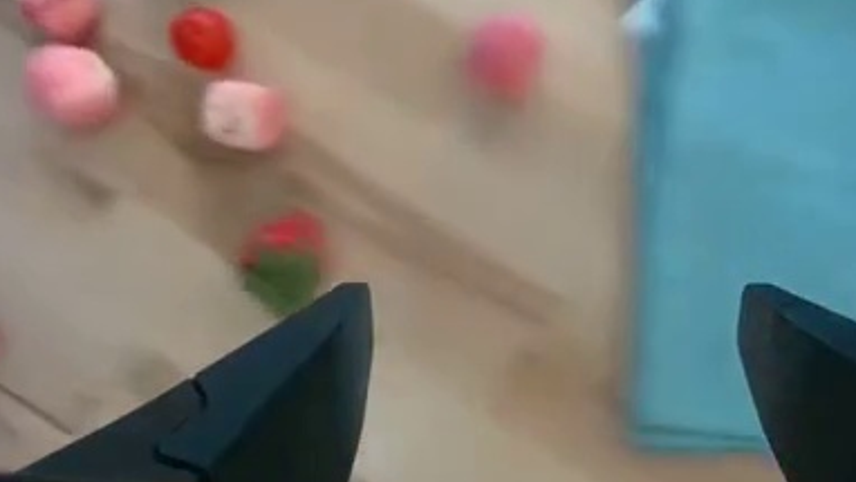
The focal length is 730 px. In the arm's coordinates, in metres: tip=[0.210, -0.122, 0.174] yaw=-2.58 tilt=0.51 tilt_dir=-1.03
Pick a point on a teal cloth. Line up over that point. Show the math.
Teal cloth: at (774, 160)
Spot straight below the gripper: (529, 307)
Offset right in the picture ≈ 0.102 m
Offset up in the picture ≈ 0.060 m
Picture right, in the arm's axes = (cos(yaw), sin(yaw)) = (cos(-2.58), sin(-2.58)) = (-0.846, -0.533)
Picture up, in the arm's axes = (-sin(yaw), cos(yaw)) = (0.533, -0.846)
Move = offset right × picture right + offset up × picture up = 0.102 × (-0.846, -0.533) + 0.060 × (0.533, -0.846) = (-0.054, -0.105) m
Target = tip + move = (0.210, -0.122) + (-0.054, -0.105) = (0.156, -0.227) m
Distance to move = √((-0.054)² + (-0.105)²) = 0.118 m
Lined up before the move (within 0.02 m)? 0.118 ≥ 0.02, so no
